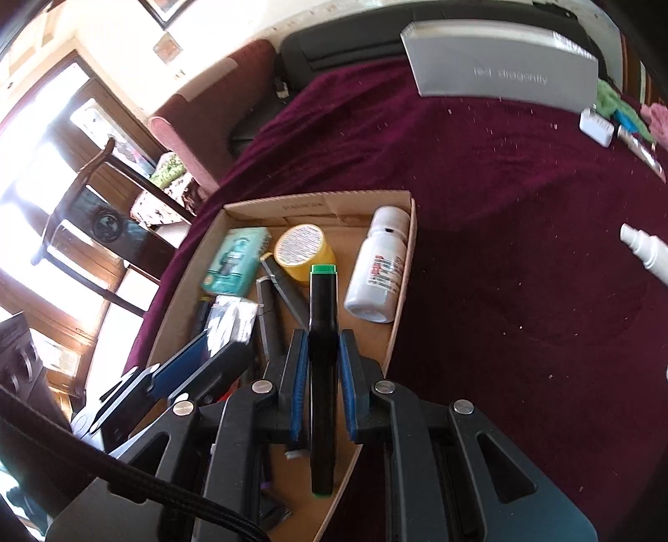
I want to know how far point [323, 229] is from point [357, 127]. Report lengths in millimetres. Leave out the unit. 170
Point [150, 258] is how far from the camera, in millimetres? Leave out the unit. 661
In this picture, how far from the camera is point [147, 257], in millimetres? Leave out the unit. 654
